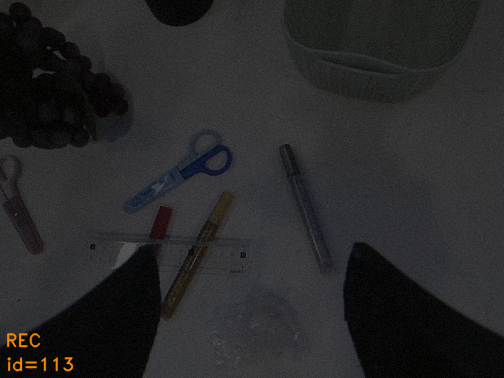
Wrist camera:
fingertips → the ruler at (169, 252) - 269 mm
